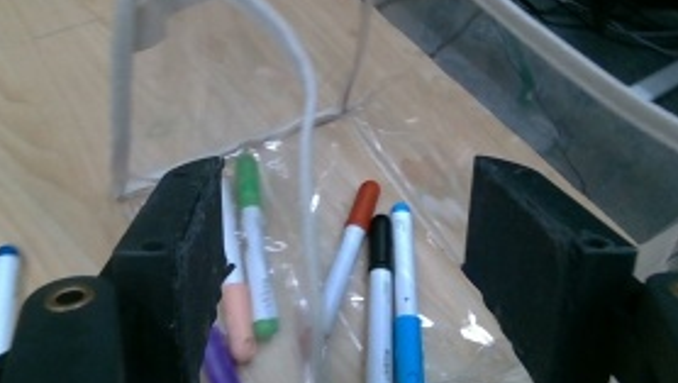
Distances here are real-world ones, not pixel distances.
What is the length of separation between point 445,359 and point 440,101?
0.23m

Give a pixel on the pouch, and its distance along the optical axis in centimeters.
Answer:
(376, 289), 35.3 centimeters

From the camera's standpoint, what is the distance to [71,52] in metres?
0.43

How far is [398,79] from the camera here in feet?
1.61

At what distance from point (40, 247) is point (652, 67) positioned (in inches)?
74.72

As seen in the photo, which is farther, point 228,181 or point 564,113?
point 564,113

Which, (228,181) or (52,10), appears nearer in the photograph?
(228,181)

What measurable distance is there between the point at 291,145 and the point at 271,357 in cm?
16.8

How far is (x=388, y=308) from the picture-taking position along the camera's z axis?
34.8 cm

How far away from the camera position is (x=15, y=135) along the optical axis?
372 millimetres

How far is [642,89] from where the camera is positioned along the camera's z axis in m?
1.62

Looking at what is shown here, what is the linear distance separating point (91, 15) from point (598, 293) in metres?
0.49

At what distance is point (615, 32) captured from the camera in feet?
5.94

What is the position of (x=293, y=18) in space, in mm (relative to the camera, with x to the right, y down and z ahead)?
(-45, -170, 510)

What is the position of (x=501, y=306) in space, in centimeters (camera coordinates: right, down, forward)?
(2.7, 1.9, 9.2)

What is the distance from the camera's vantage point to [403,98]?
479 mm

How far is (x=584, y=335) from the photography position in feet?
0.25
